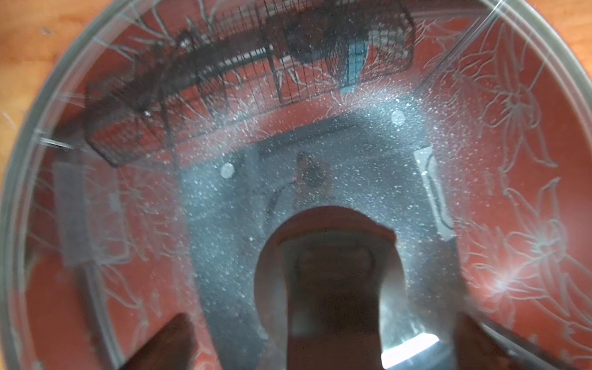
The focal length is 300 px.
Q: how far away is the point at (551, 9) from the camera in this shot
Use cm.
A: Its depth is about 21.4 centimeters.
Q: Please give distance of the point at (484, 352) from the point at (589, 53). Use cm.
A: Somewhere around 27.4 centimeters.
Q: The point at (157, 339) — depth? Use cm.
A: It's 8.9 centimeters away.
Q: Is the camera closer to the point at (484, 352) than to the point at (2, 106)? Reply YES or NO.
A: YES
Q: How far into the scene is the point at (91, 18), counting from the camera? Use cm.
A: The depth is 23.6 centimeters.
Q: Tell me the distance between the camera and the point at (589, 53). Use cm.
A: Close to 21.5 centimeters.
